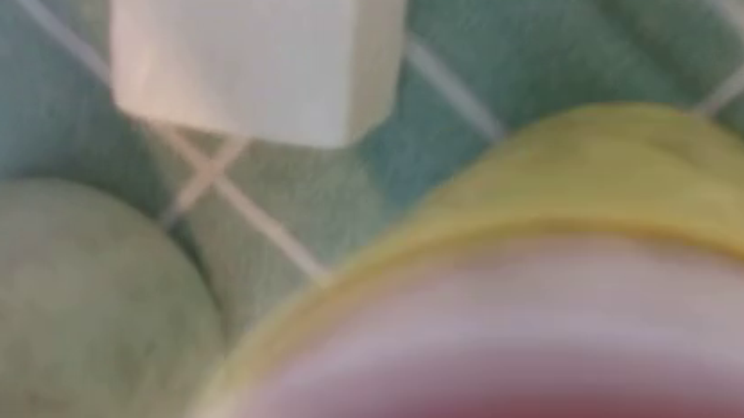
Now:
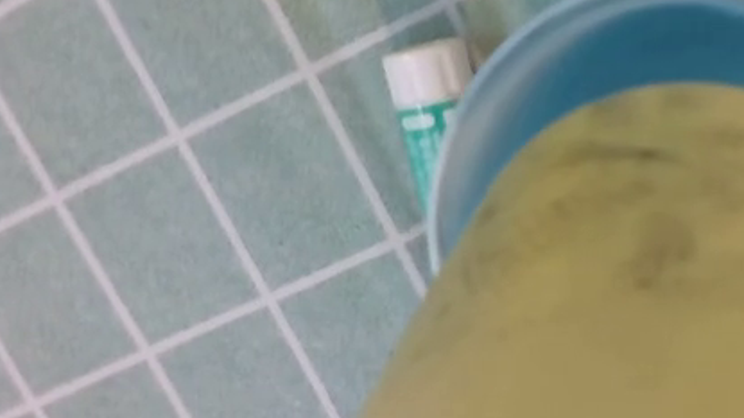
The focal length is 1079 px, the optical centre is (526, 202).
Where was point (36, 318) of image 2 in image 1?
out of view
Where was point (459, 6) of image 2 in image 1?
out of view
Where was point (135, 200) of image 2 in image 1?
out of view
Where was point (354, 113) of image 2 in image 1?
out of view
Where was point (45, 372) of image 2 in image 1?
out of view
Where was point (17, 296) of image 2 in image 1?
out of view
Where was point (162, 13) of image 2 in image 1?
out of view
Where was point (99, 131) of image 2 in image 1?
out of view
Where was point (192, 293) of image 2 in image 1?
out of view
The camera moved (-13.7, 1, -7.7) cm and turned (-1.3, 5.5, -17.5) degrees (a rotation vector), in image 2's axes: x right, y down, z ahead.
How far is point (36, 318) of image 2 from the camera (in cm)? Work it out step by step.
Match in image 1: out of view, so can't triangulate
Depth by eye ≈ 33.0 cm
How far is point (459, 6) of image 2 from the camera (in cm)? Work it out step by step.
Match in image 1: out of view, so can't triangulate
Depth by eye ≈ 28.6 cm
